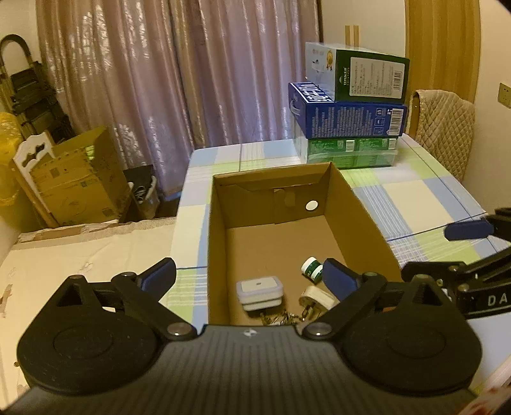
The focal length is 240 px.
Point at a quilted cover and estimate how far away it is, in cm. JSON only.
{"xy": [447, 128], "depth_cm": 67.9}
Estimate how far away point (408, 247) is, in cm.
39.0
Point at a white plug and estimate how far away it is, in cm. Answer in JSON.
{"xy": [316, 298], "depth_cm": 29.8}
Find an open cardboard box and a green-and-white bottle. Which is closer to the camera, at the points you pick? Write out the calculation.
Open cardboard box: at (357, 204), depth ≈ 32.3 cm
Green-and-white bottle: at (311, 268), depth ≈ 35.6 cm
Comparison: 32.3 < 35.6
Answer: open cardboard box
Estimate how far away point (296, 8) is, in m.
1.08
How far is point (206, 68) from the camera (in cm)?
125.2
